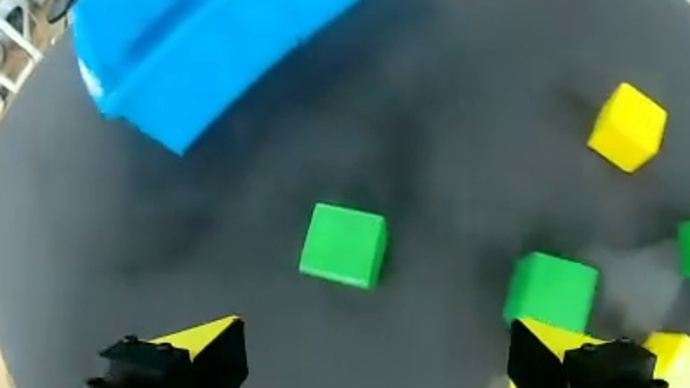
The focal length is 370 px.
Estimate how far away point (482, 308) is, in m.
0.160
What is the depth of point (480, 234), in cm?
17.0
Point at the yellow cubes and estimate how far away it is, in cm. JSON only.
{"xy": [626, 126], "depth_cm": 15.2}
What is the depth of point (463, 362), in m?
0.153
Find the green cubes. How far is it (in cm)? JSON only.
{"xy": [341, 242], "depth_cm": 14.9}
